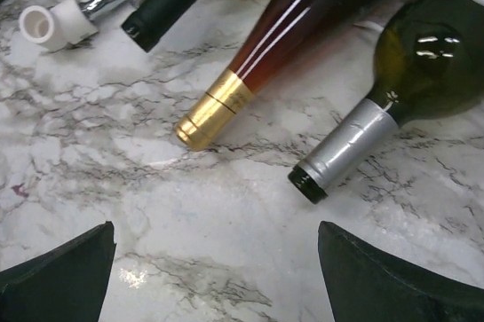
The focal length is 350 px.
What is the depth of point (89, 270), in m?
0.123
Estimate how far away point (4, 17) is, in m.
0.417
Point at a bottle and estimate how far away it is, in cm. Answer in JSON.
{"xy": [441, 55], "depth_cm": 18.6}
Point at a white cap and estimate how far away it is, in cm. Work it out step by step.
Pixel: (60, 26)
Edge pixels: (24, 35), (82, 14)
Apparent size = √((82 - 24)² + (35 - 14)²) = 62 px
Physical size ≈ 5.8 cm
Distance = focal length · physical size / apparent size = 350 · 5.8 / 62 = 32.7 cm
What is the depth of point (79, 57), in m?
0.366
